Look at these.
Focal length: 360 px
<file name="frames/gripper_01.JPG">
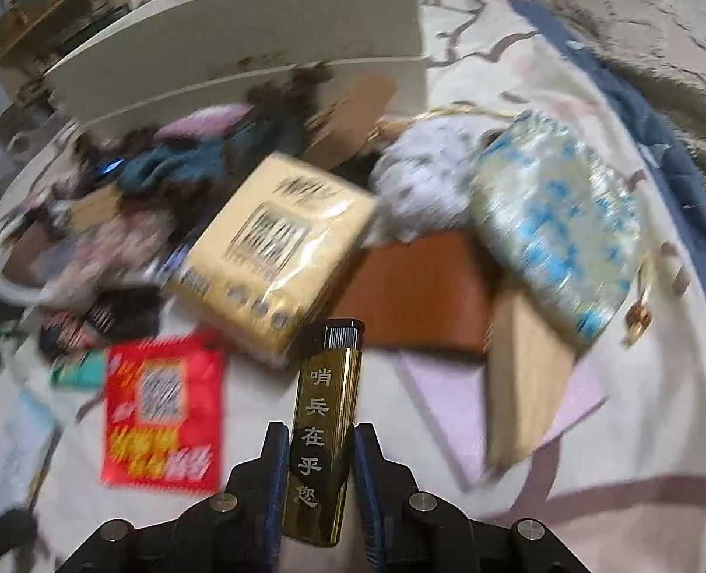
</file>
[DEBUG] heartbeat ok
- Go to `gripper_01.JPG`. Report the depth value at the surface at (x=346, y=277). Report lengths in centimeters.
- I'd say 14.3 centimeters.
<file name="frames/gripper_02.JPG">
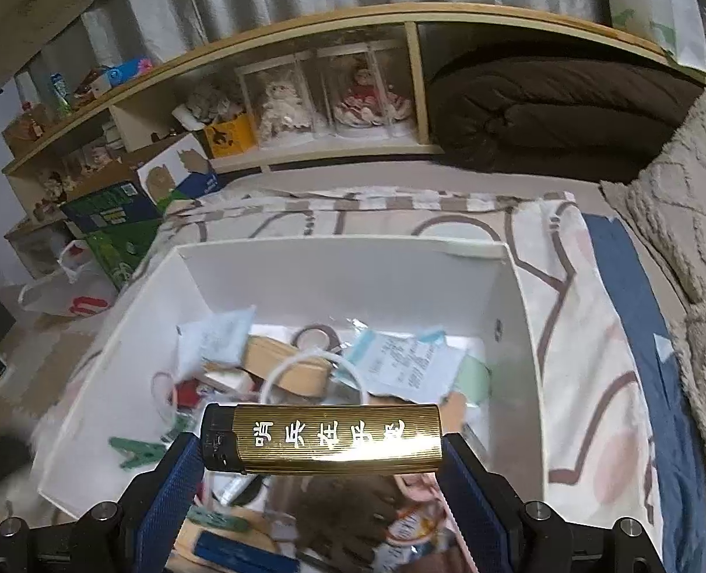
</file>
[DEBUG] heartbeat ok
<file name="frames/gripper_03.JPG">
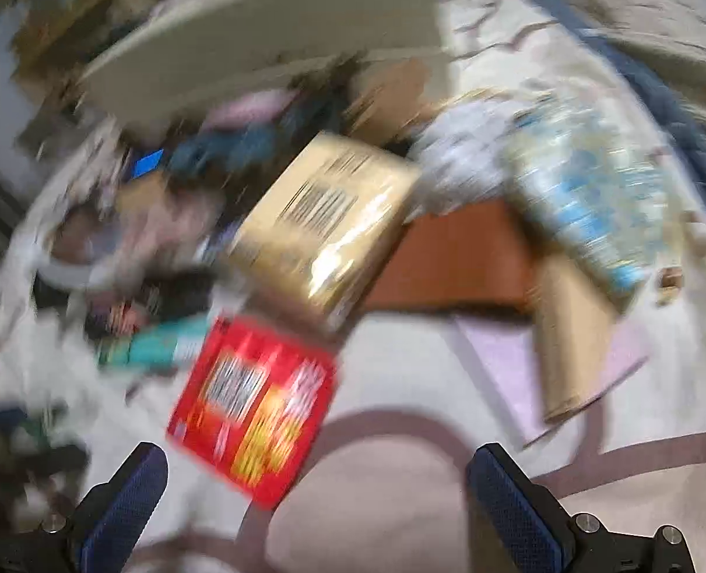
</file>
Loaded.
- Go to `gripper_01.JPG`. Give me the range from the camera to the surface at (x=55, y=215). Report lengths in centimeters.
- 16.1 centimeters.
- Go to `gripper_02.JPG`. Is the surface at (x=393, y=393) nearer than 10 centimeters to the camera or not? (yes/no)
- No
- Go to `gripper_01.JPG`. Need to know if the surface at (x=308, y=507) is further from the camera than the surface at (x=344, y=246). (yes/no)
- No
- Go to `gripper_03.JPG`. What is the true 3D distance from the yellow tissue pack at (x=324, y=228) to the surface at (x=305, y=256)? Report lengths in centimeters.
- Straight line: 1.4 centimeters.
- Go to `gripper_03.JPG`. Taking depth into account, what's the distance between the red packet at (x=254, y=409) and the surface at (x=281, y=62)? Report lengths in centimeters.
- ~24.3 centimeters
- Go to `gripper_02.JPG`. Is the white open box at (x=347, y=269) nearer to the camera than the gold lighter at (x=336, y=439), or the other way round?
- The gold lighter, by the look of it.
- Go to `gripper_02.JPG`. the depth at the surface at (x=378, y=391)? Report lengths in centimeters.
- Roughly 24.8 centimeters.
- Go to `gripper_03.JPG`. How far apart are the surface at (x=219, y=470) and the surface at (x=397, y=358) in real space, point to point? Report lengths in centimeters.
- My estimate is 8.5 centimeters.
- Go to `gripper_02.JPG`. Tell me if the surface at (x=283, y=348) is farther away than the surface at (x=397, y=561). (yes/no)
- Yes
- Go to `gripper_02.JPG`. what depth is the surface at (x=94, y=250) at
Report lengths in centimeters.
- 68.2 centimeters or so.
